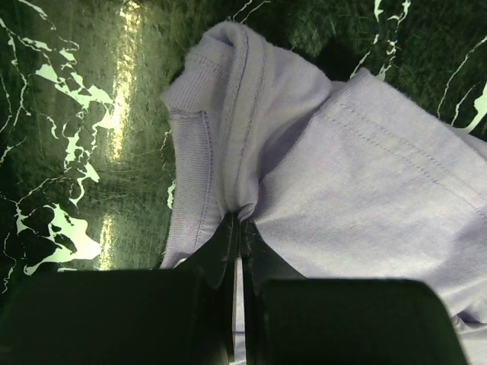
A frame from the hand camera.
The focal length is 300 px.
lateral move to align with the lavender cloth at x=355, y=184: 2 inches to the right
